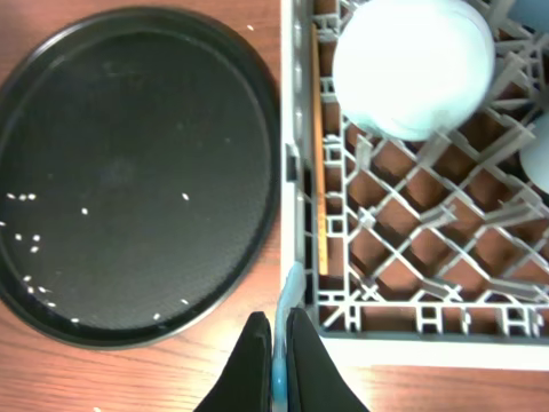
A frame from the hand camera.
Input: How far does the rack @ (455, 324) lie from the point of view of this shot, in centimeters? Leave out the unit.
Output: 31.0
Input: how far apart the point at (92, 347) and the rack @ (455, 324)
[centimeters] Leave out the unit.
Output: 33.5
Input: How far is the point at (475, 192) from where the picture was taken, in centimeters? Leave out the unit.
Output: 32.7
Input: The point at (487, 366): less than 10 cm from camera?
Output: No.
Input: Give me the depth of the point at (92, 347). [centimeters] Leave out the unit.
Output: 36.0
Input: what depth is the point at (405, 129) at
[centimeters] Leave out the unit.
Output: 27.1
